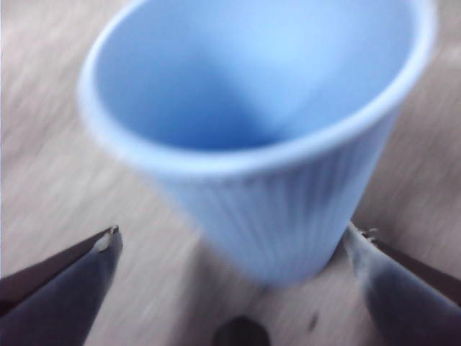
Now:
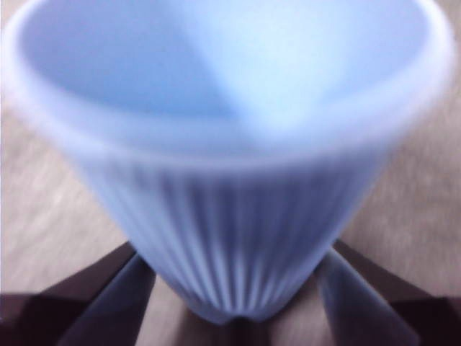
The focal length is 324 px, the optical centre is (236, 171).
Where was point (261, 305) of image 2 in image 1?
[307, 262]
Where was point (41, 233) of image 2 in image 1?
[104, 187]
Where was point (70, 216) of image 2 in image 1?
[129, 174]
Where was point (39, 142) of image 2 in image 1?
hidden
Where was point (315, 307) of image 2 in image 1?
[347, 269]
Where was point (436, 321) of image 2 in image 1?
on the gripper
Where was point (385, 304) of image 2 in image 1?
on the gripper
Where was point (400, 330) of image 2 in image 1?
on the gripper
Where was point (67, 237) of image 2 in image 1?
[127, 192]
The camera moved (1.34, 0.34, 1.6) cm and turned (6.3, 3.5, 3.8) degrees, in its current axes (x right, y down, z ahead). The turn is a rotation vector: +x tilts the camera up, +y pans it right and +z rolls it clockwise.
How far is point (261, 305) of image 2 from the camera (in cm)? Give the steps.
In image 1: (307, 262)
Lens distortion: small
Corrected for the turn = (307, 262) rotated by (-6.3, -3.5, -3.8) degrees = (296, 296)
Shift in x = 296 - 261 = 35 px
Pixels from centre = 296 - 236 = 60 px
Depth = (focal length * move right - pixels from centre * move ahead) / shift = (324 * 1.34 - 60 * 1.6) / 35 = (434.16 - 96) / 35 = 338.16 / 35 = 9.7 cm
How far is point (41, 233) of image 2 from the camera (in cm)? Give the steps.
In image 1: (104, 187)
Lens distortion: small
Corrected for the turn = (104, 187) rotated by (-6.3, -3.5, -3.8) degrees = (81, 234)
Shift in x = 81 - 41 = 40 px
Pixels from centre = 81 - 236 = -155 px
Depth = (focal length * move right - pixels from centre * move ahead) / shift = (324 * 1.34 - (-155) * 1.6) / 40 = (434.16 - (-248)) / 40 = 682.16 / 40 = 17.1 cm
